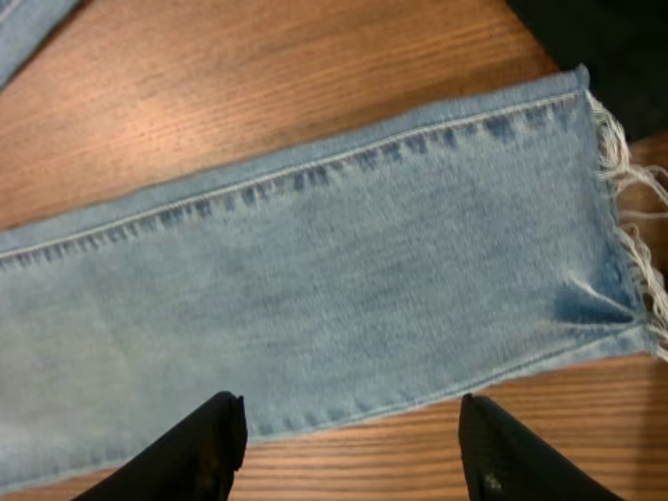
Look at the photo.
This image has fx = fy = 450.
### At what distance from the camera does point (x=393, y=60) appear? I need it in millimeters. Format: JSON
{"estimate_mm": 193}

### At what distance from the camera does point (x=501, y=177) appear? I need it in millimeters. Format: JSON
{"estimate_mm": 193}

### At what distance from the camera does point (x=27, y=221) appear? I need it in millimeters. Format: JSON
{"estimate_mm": 283}

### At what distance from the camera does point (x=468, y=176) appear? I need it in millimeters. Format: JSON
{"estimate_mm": 197}

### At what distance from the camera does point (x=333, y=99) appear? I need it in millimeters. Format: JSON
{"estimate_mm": 205}

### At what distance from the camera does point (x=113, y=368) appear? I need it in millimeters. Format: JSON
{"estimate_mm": 295}

